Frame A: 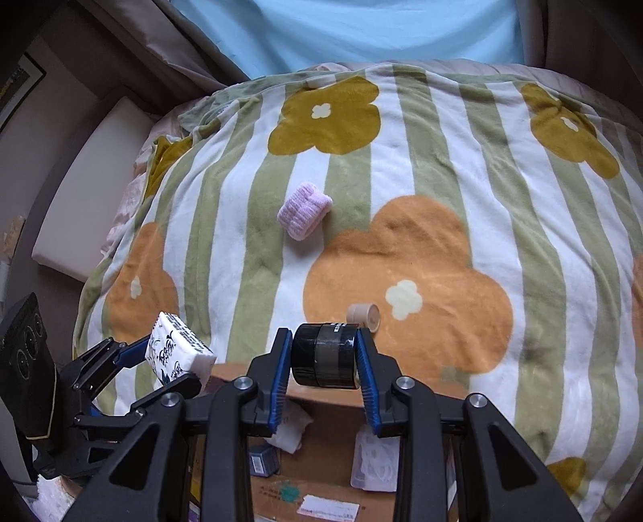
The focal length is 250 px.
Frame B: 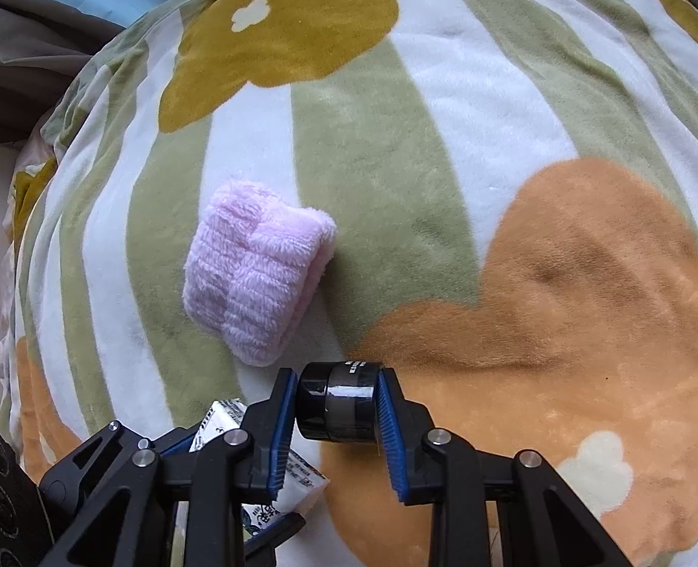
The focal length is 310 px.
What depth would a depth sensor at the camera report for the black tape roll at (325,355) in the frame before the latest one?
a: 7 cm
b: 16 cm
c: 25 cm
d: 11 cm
d
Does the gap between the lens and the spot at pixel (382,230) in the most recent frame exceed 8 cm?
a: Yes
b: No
a
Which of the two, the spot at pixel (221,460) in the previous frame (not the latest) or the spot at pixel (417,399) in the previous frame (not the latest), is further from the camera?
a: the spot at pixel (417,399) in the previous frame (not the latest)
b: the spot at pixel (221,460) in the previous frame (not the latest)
a
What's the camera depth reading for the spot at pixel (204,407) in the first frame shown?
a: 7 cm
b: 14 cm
a
